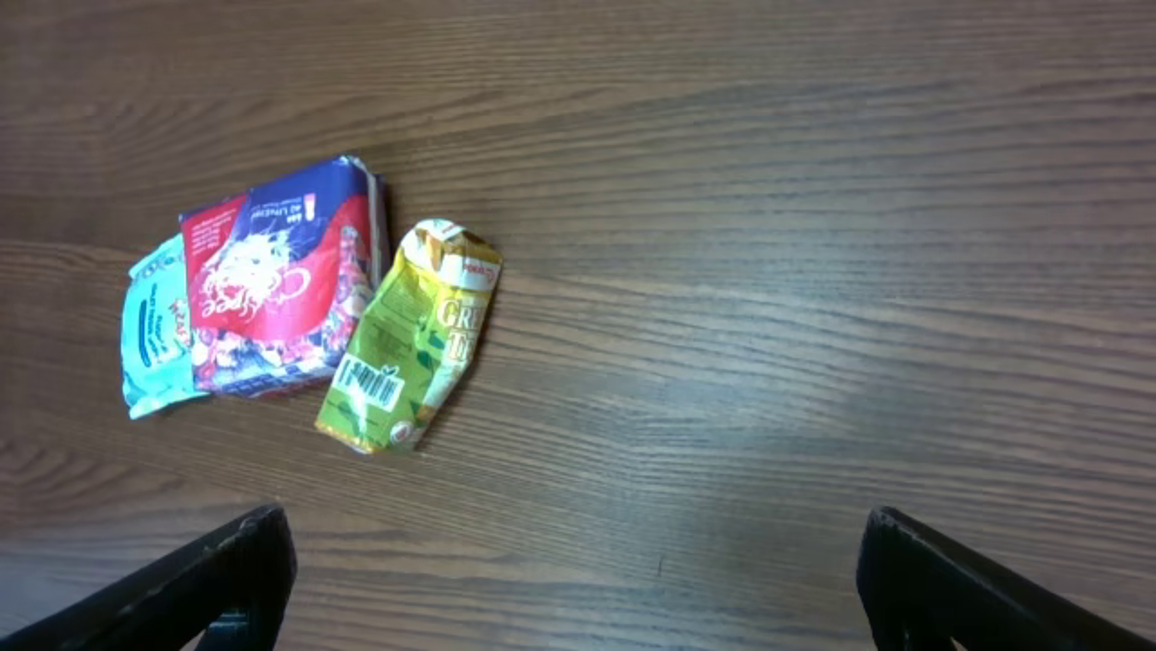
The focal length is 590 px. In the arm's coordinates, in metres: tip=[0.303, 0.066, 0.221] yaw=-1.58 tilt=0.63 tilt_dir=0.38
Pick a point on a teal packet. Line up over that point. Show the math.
Teal packet: at (154, 324)
Spot straight below the gripper: (686, 448)
Gap right in the picture ≈ -0.347 m
Gap up in the picture ≈ 0.073 m
Picture right, in the arm's axes = (cos(yaw), sin(yaw)) = (cos(-1.58), sin(-1.58)) = (-0.009, -1.000)
Picture up, in the arm's axes = (-sin(yaw), cos(yaw)) = (1.000, -0.009)
Move = gap right * picture right + gap up * picture up = -0.347 * (-0.009, -1.000) + 0.073 * (1.000, -0.009) = (0.076, 0.346) m
Goal = tip + move = (0.303, 0.066) + (0.076, 0.346) = (0.379, 0.412) m
Distance to move = sqrt(0.076^2 + 0.346^2) = 0.354 m
Lined up to begin with (within 0.02 m)? 0.354 >= 0.02, so no
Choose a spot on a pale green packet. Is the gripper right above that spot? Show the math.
Pale green packet: at (416, 337)
Spot straight below the gripper: (686, 448)
Gap right in the picture ≈ -0.149 m
Gap up in the picture ≈ 0.060 m
Picture right, in the arm's axes = (cos(yaw), sin(yaw)) = (cos(-1.58), sin(-1.58)) = (-0.009, -1.000)
Picture up, in the arm's axes = (-sin(yaw), cos(yaw)) = (1.000, -0.009)
Move = gap right * picture right + gap up * picture up = -0.149 * (-0.009, -1.000) + 0.060 * (1.000, -0.009) = (0.061, 0.148) m
Goal = tip + move = (0.303, 0.066) + (0.061, 0.148) = (0.364, 0.214) m
Distance to move = sqrt(0.061^2 + 0.148^2) = 0.160 m
Lined up (within 0.02 m)? 0.160 >= 0.02, so no
